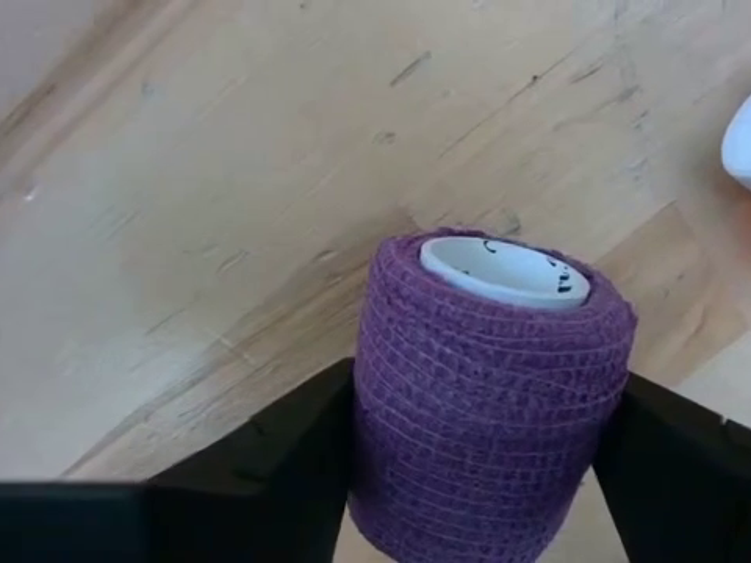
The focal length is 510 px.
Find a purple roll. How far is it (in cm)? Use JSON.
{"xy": [490, 377], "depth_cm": 7.4}
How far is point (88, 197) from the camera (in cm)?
10.3
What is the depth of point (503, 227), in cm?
11.6
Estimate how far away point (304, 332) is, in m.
0.119
